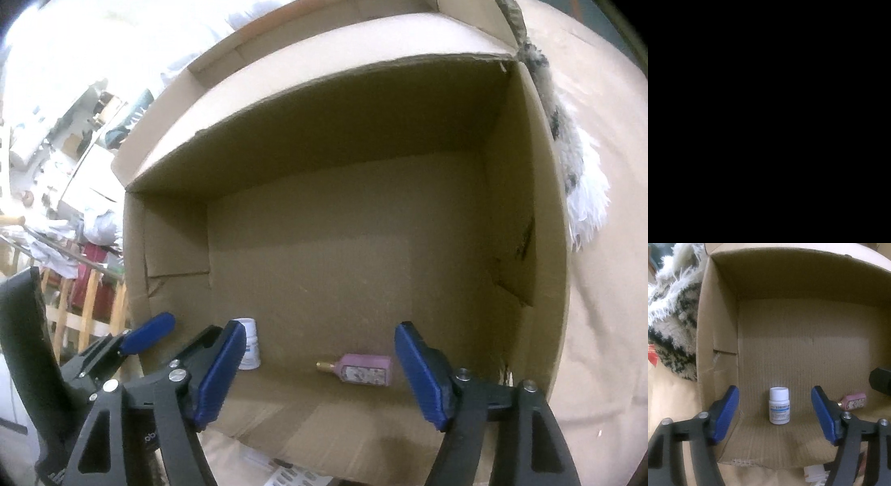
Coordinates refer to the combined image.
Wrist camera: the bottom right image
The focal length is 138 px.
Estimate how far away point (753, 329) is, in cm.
19.2
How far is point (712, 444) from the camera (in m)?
0.060
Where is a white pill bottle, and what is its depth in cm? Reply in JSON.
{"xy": [779, 405], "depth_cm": 16.5}
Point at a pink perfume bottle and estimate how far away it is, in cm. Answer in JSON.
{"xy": [854, 401], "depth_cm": 17.5}
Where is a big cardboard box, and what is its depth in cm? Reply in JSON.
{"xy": [718, 324], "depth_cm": 12.2}
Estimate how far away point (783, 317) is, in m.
0.194
